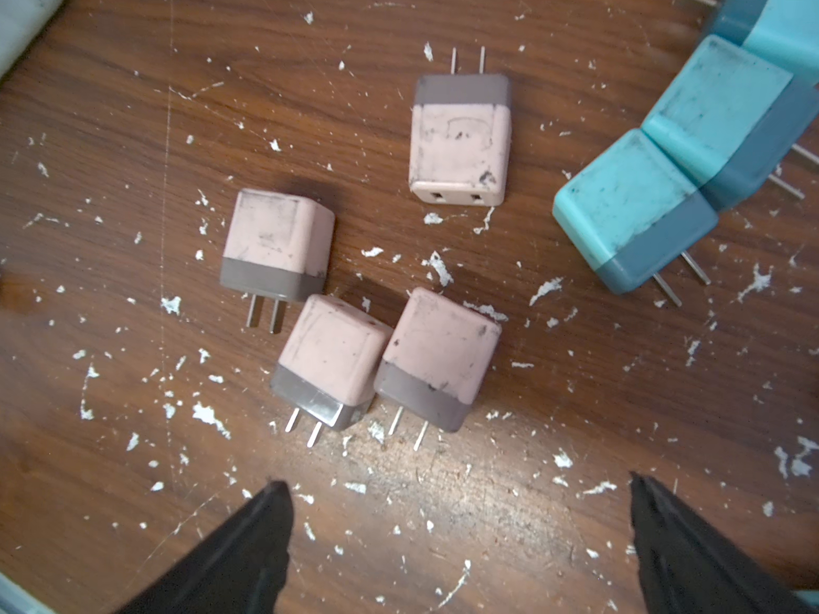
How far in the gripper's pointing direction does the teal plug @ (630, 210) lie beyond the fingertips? 7.0 cm
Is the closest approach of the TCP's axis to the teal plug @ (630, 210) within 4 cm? No
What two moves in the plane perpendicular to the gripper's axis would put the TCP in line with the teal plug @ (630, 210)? 6.8 cm to the right, 5.7 cm up
